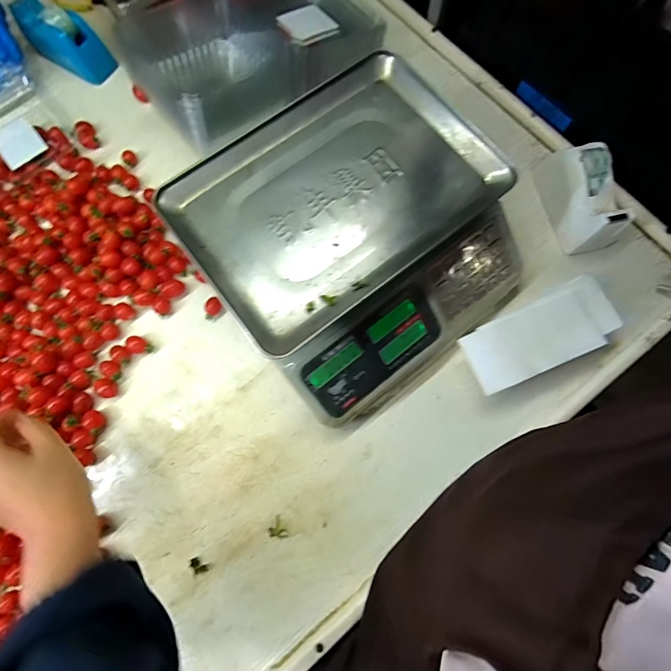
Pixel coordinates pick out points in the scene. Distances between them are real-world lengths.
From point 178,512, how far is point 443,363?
0.387 m

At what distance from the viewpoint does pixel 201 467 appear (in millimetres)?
447

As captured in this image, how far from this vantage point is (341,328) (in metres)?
0.390

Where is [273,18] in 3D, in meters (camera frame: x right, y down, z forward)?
(-0.093, -0.472, 0.522)

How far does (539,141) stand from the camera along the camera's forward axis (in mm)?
558

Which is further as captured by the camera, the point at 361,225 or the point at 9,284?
the point at 9,284

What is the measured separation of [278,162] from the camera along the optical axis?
15.83 inches

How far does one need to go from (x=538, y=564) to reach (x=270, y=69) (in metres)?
0.594

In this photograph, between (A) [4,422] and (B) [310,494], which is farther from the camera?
(B) [310,494]

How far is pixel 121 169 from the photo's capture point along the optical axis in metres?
0.525

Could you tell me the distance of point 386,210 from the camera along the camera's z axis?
1.283 feet

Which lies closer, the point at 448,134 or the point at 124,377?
the point at 448,134

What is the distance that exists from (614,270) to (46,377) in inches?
31.41

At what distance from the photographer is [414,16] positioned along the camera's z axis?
0.599 meters

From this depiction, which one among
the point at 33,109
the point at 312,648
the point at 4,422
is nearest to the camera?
the point at 4,422

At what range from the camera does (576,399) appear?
0.453 m

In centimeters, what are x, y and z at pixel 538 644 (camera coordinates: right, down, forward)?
(9.1, 13.8, 15.6)

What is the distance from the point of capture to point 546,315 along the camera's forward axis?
1.391ft

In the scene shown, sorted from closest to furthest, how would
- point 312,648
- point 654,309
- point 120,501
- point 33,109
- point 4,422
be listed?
1. point 4,422
2. point 312,648
3. point 120,501
4. point 654,309
5. point 33,109

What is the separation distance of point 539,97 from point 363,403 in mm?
540

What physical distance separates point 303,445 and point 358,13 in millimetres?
662

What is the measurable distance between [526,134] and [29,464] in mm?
760

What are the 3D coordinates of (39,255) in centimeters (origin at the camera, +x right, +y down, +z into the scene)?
(-40.8, -11.0, 48.3)
